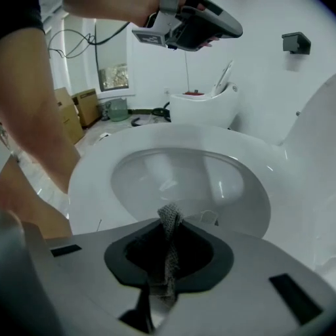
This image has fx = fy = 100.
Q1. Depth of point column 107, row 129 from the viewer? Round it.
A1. 1.3 meters

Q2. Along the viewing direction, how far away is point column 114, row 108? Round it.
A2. 1.4 meters

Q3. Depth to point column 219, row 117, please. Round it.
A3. 0.8 meters

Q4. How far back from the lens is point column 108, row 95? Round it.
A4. 1.5 meters

